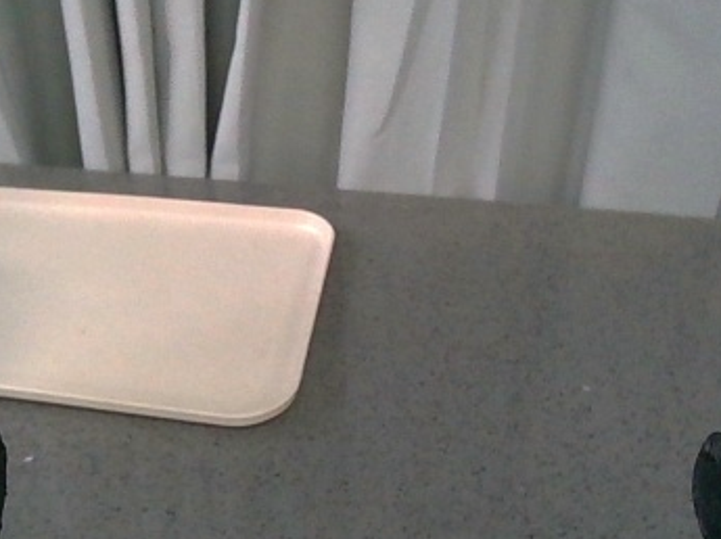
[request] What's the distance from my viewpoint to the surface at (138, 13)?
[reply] 607 millimeters
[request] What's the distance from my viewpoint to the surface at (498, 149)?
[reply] 644 millimeters
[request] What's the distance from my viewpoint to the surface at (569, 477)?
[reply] 427 millimeters
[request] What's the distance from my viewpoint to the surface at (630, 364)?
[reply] 507 millimeters
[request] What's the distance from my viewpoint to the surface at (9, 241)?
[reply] 588 millimeters
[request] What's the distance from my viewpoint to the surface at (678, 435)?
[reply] 457 millimeters
